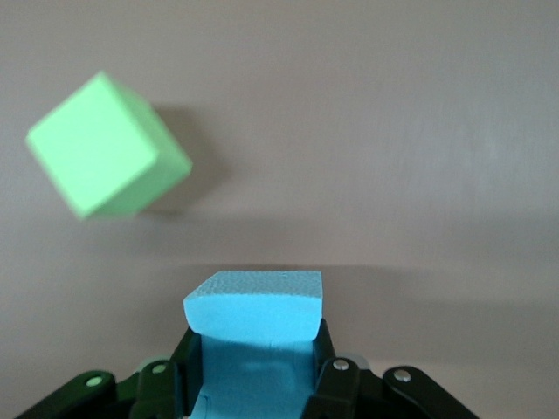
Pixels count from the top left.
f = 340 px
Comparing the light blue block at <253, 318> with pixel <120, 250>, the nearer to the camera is the light blue block at <253, 318>.
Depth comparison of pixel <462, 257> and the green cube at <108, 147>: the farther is pixel <462, 257>.
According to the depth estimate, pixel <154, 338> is 256 mm from the camera.
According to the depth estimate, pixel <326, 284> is 239 mm from the camera.
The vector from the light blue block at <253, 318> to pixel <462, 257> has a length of 165 mm.
